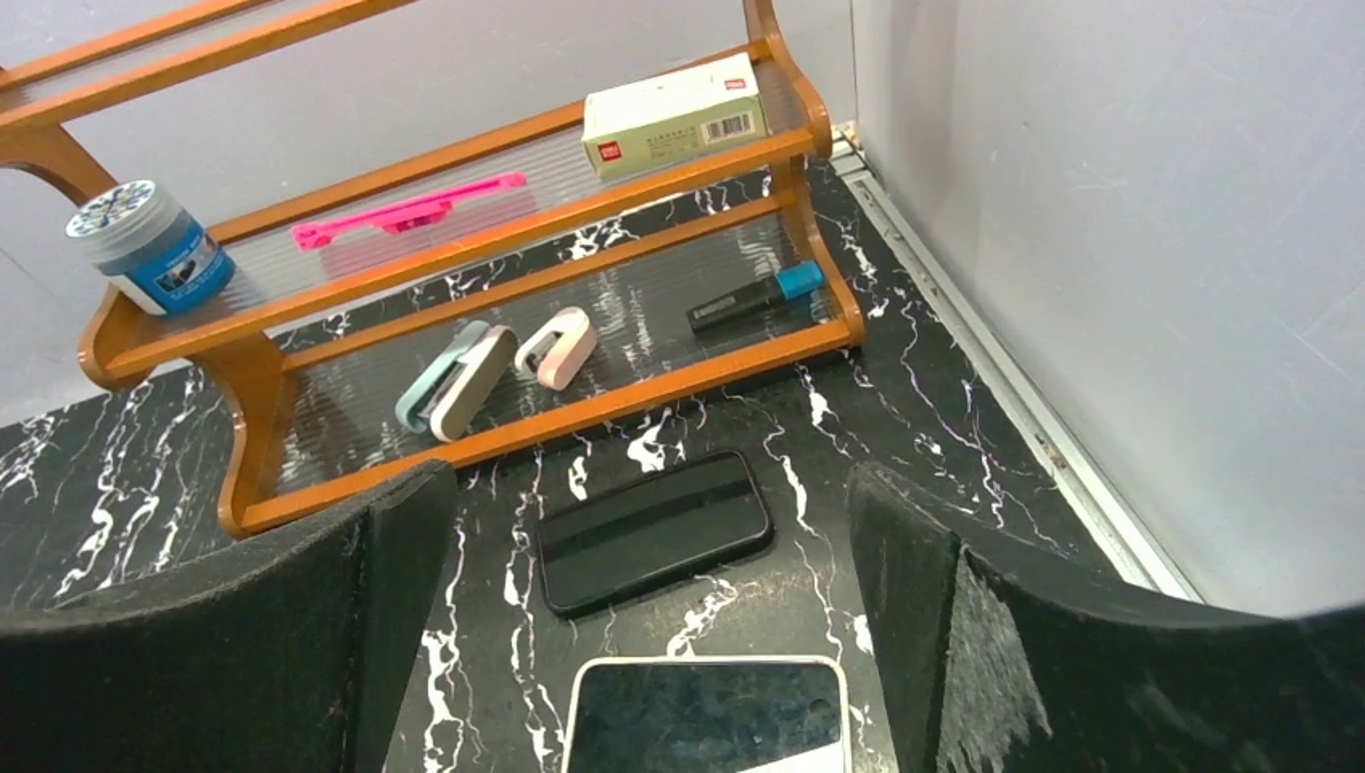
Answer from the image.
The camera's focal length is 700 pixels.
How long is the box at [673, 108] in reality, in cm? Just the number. 11.1
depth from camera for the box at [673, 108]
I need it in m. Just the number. 0.424
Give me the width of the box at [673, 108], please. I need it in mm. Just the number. 58
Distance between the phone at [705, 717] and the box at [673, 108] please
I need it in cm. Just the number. 35.1
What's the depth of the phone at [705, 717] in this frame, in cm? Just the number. 37.4
